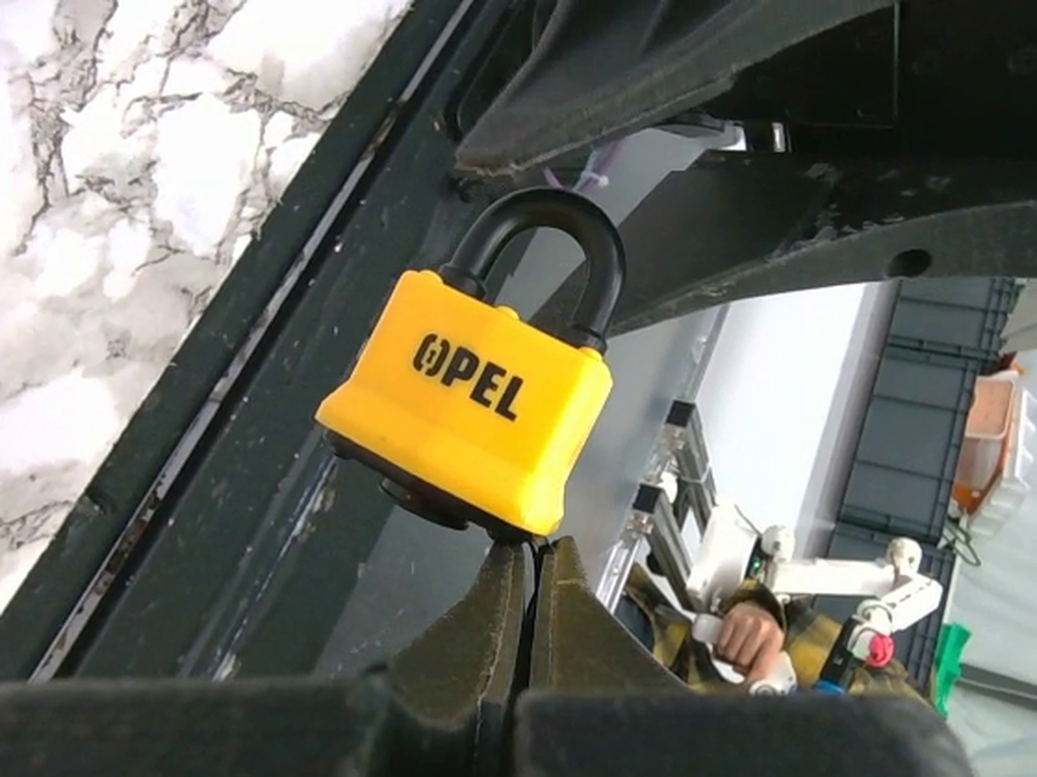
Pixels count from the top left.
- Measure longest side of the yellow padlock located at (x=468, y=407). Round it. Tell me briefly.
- Around 7 centimeters, longest side.
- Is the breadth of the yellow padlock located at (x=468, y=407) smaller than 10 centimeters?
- yes
